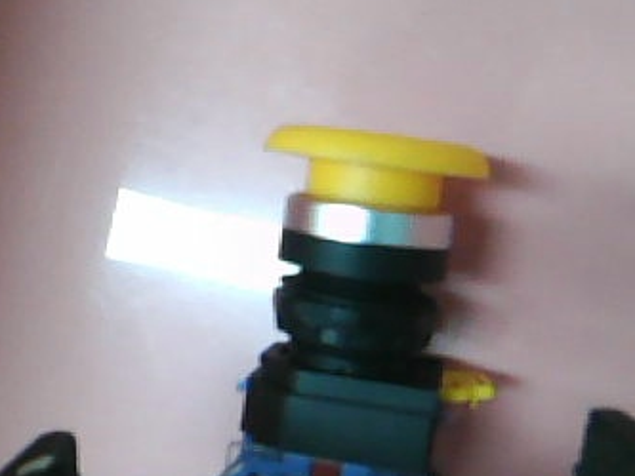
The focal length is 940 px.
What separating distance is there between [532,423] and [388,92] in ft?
0.225

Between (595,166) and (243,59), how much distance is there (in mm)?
71

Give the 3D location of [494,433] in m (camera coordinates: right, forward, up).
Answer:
(0.034, 0.177, -0.037)

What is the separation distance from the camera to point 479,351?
0.585 feet

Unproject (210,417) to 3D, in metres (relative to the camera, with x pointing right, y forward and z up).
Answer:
(-0.021, 0.184, -0.035)

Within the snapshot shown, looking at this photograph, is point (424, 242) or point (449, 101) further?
point (449, 101)

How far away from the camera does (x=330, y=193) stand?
15.4cm

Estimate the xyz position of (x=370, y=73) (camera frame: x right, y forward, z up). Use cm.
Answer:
(1.0, 18.1, 3.2)

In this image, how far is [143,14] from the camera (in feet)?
0.614

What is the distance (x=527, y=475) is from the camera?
176 mm

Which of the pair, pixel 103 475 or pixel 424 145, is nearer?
pixel 424 145

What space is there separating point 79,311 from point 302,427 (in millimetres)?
57

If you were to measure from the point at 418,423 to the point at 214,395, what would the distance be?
0.157ft

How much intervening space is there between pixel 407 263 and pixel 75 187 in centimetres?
7.3

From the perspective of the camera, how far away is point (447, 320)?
17.9 cm

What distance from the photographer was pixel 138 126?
0.613 feet

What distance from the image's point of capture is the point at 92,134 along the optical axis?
188 mm

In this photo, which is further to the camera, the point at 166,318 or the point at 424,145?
the point at 166,318

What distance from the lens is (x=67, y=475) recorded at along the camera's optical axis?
0.339 ft

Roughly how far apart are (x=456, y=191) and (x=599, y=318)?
1.40 inches

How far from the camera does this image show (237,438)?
0.184 metres
